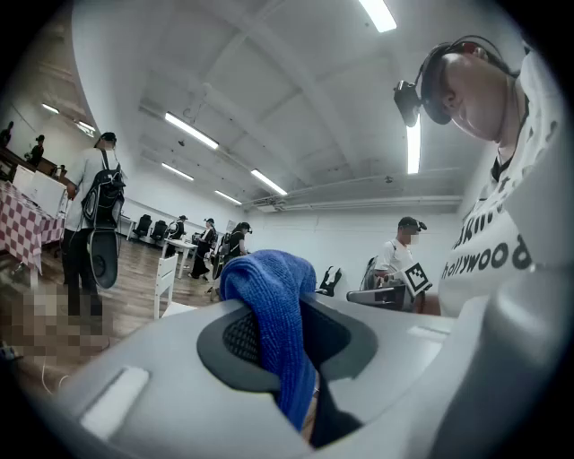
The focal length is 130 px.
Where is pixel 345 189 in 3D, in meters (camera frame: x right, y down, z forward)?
(1.922, -1.133, 3.874)

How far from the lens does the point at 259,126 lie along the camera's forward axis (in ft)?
8.728

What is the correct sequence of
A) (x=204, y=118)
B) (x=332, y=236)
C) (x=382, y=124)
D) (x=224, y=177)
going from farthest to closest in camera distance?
(x=224, y=177) → (x=332, y=236) → (x=204, y=118) → (x=382, y=124)

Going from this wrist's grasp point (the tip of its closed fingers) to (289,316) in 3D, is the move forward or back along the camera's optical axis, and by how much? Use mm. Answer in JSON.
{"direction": "back", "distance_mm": 35}

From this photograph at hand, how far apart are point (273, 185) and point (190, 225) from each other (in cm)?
416.4

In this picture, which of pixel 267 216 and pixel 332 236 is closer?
pixel 332 236

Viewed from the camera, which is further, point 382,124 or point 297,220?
point 297,220

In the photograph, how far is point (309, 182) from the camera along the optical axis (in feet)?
14.138

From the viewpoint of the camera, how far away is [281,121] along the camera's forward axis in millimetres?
2482

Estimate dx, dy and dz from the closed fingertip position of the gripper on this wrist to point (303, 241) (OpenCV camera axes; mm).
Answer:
(648, 437, 4194)

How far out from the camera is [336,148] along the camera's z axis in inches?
113.37

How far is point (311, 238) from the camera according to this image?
13.580 feet

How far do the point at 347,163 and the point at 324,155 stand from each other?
26.68 inches

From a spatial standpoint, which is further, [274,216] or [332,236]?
[274,216]

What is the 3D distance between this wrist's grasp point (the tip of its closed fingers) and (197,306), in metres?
2.309

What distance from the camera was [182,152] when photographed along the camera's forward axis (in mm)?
3524

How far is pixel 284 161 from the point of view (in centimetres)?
364.7

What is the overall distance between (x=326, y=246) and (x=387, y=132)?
319.3 centimetres

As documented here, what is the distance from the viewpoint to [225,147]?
3313 mm

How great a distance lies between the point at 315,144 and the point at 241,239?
273.6 cm

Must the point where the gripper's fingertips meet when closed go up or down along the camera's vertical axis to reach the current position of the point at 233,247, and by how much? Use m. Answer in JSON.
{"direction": "down", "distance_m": 0.328}

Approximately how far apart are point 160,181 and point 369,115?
667.6 centimetres

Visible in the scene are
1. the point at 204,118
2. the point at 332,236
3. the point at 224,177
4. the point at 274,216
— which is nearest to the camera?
the point at 204,118

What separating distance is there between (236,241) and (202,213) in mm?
4131

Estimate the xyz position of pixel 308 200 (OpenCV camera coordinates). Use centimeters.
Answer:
(89.8, -91.0, 462.6)

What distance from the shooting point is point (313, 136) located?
8.947 feet

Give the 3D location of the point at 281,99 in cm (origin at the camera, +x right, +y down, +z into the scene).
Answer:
(-3.7, -240.9, 202.1)
